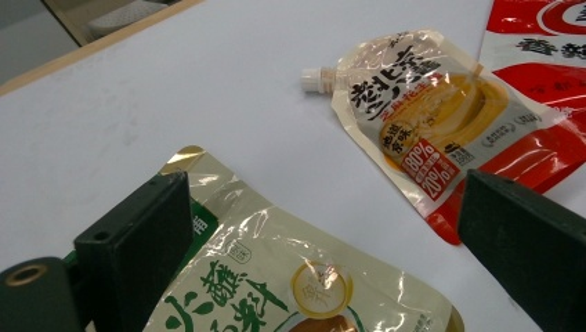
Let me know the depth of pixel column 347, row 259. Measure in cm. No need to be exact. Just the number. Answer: 16
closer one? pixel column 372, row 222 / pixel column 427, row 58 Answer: pixel column 372, row 222
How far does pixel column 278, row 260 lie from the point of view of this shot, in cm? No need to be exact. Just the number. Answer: 17
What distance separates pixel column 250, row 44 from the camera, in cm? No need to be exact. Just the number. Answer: 30
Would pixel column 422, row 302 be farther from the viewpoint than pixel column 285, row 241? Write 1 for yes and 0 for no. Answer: 0
